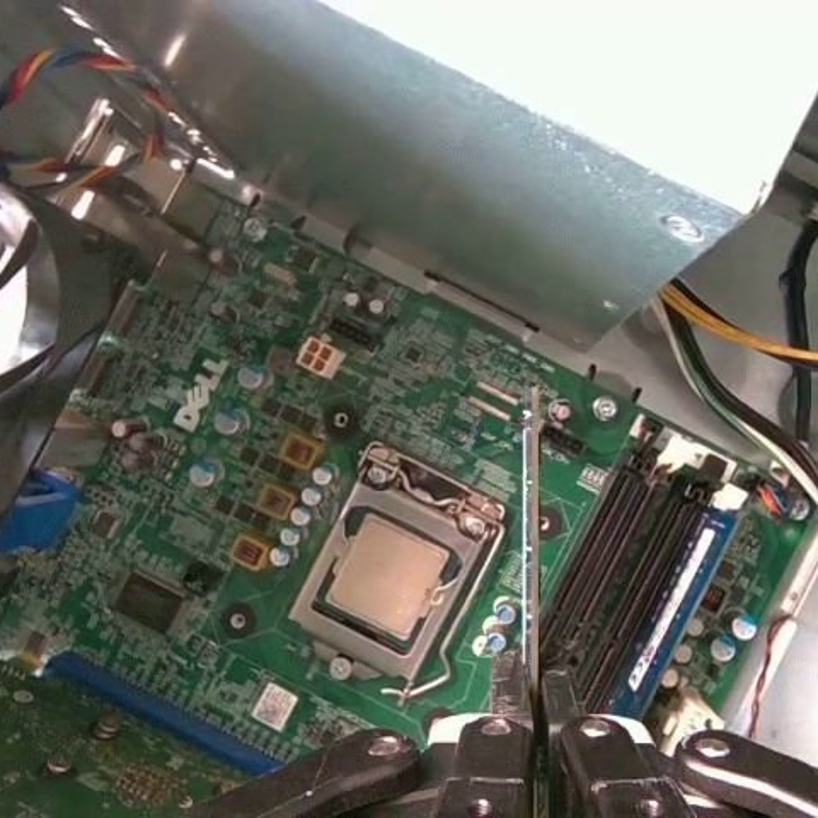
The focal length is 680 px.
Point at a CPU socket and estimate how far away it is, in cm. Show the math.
Location: (411, 546)
Edges: (353, 665), (442, 475)
Apparent size = sqrt((442 - 353)^2 + (665 - 475)^2) = 210 px
True size: about 6.8 cm
Depth = focal length * true size / apparent size = 680 * 6.8 / 210 = 22.0 cm
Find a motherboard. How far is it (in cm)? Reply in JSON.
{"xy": [282, 575], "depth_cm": 22.5}
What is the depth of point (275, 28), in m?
0.10
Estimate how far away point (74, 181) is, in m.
0.18
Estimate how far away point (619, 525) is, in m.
0.22
